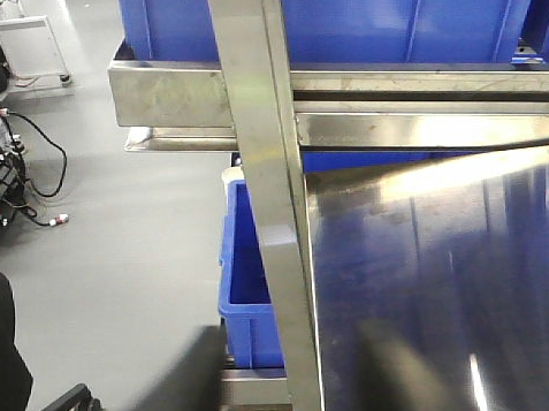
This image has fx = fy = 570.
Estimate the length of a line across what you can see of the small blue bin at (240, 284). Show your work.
Actual span ≈ 27.8 cm
Endpoints: (225, 217), (259, 368)
Apparent span = √((259 - 225)² + (368 - 217)²) = 155 px
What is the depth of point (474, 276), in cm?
47.6
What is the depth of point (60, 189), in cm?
218.9
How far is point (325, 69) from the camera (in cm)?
60.9
